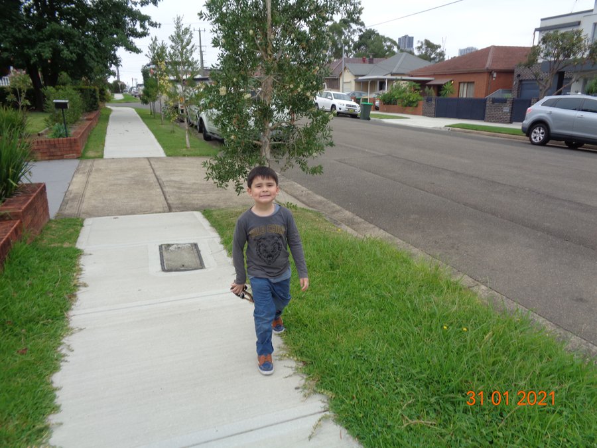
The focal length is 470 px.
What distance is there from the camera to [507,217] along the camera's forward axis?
23.1 feet

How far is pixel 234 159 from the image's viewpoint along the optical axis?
5.83 metres

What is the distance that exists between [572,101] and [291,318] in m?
15.3

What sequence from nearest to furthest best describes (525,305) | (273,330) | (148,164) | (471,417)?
(471,417), (273,330), (525,305), (148,164)

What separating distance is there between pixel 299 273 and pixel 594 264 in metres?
3.84

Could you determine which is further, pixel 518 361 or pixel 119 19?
pixel 119 19

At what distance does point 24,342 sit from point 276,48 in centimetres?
398

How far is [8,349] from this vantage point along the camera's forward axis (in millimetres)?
3049

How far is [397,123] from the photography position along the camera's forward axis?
86.8 ft

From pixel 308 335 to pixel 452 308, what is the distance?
1123 mm

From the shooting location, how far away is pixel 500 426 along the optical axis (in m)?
2.42

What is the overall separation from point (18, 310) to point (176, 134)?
569 inches

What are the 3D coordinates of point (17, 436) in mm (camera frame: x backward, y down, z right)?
(-2348, 1051, -1391)

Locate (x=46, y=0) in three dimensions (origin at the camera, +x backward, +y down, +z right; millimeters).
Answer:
(-23234, -10923, -12337)

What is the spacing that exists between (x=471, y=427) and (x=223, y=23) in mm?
4694

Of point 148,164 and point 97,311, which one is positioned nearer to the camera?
point 97,311

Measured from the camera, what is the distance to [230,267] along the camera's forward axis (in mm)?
4703

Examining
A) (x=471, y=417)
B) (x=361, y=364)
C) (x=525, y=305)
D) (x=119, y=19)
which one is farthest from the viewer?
(x=119, y=19)

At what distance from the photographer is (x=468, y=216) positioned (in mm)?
7090

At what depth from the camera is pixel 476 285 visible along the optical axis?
4629 mm

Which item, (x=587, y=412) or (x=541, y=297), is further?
(x=541, y=297)

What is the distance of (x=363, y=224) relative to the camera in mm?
6840

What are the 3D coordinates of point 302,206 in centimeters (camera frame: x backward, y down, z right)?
(-766, -28, 7)
